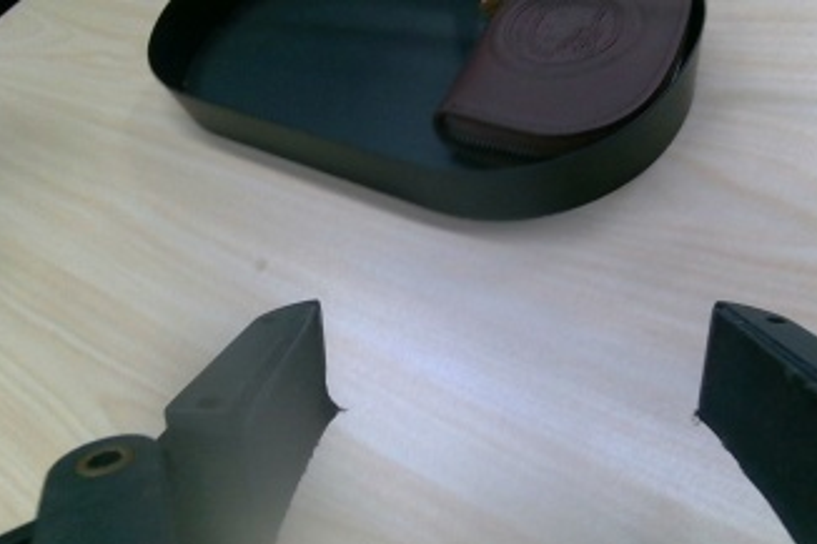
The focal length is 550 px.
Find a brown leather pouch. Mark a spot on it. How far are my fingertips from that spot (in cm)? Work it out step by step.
Where the fingertips would meet: at (508, 332), depth: about 11.2 cm
Brown leather pouch: at (575, 58), depth: about 20.8 cm
Ahead = object depth - fingertip depth = 20.8 - 11.2 = 9.6 cm
Right of the fingertips: about 3.3 cm
Down from the fingertips: about -9.9 cm
Distance = sqrt(ahead^2 + right^2 + down^2) = sqrt(9.6^2 + 3.3^2 + (-9.9)^2) = 14.2 cm
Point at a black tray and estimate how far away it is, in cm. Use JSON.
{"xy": [312, 78], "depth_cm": 29.3}
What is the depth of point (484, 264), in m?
0.209
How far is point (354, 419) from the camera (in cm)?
19.0
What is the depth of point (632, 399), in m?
0.172
